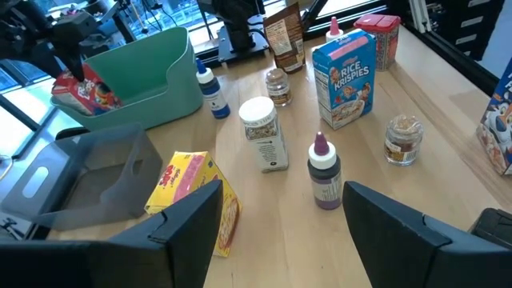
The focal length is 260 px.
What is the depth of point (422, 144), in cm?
35.2
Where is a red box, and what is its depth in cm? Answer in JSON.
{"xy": [381, 25], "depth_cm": 42.6}
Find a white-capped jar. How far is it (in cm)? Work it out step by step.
Location: (257, 111)
Edge pixels: (248, 140), (281, 129)
Apparent span = sqrt((281 - 248)**2 + (140 - 129)**2) = 35 px
Actual span ~ 4.4 cm
Distance = focal length * actual span / apparent span = 260 * 4.4 / 35 = 32.7 cm
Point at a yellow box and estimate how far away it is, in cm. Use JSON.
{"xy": [193, 170], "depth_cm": 25.8}
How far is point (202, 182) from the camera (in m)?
0.27
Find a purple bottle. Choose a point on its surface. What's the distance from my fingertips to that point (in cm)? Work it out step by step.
Where the fingertips would meet: pixel (282, 192), depth ~ 11.0 cm
Purple bottle: pixel (324, 162), depth ~ 26.3 cm
Ahead = object depth - fingertip depth = 26.3 - 11.0 = 15.3 cm
Right of the fingertips ~ 5.7 cm
Down from the fingertips ~ -0.3 cm
Distance = sqrt(ahead**2 + right**2 + down**2) = sqrt(15.3**2 + 5.7**2 + (-0.3)**2) = 16.3 cm
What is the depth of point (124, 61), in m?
0.61
